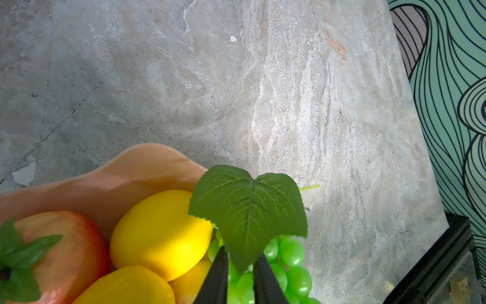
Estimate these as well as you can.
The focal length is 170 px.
Report the horizontal and vertical correction that brings the gripper in line with the red apple seen at <65, 250>. I need it in cm. Round it. Don't use digits.

Left by ten centimetres, up by zero centimetres

Quick one: depth of the red apple seen at <65, 250> in cm? Round it. Don't use digits.

Ten centimetres

